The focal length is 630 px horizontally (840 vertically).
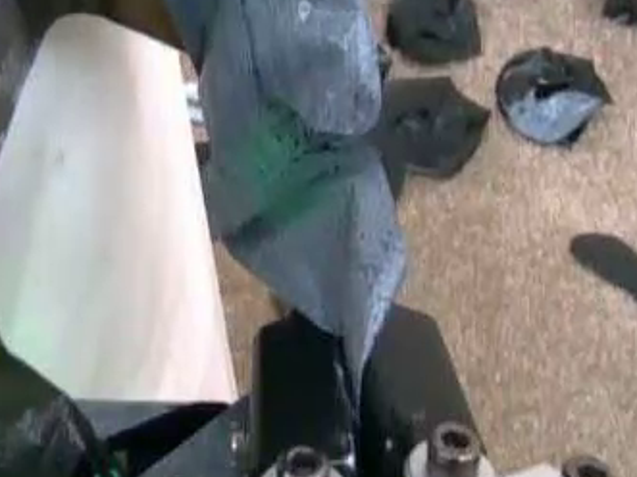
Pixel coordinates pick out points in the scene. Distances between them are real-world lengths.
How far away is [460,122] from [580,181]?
0.08m

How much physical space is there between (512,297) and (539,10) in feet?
0.61

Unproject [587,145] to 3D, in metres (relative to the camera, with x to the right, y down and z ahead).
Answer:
(0.170, -0.044, 0.417)

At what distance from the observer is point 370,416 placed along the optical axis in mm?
103

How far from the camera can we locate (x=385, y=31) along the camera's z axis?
1.578 ft

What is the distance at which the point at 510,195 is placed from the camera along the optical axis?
1.325 ft

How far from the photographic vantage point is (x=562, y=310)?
36.5cm

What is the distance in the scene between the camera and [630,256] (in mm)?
378

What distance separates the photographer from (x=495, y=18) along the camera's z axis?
47.5cm

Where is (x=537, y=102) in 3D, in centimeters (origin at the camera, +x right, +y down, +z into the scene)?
(14.1, -6.5, 42.4)

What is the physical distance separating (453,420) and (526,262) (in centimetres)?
29.7

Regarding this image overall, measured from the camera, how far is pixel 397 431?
98mm

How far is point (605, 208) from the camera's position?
0.40 metres

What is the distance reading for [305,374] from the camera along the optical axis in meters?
0.11

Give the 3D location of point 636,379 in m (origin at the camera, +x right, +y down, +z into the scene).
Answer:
(0.168, 0.057, 0.343)
